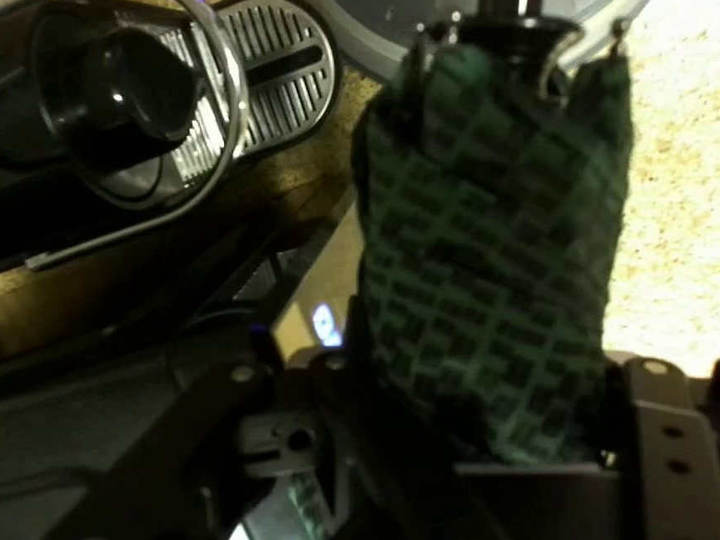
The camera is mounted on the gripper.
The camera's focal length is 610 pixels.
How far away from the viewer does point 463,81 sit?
0.100 m.
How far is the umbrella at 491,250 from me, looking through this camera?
0.104 m.
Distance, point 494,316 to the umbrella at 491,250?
0.011 m.
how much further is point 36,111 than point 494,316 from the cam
0.116 m.
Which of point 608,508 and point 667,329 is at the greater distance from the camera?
Point 667,329.
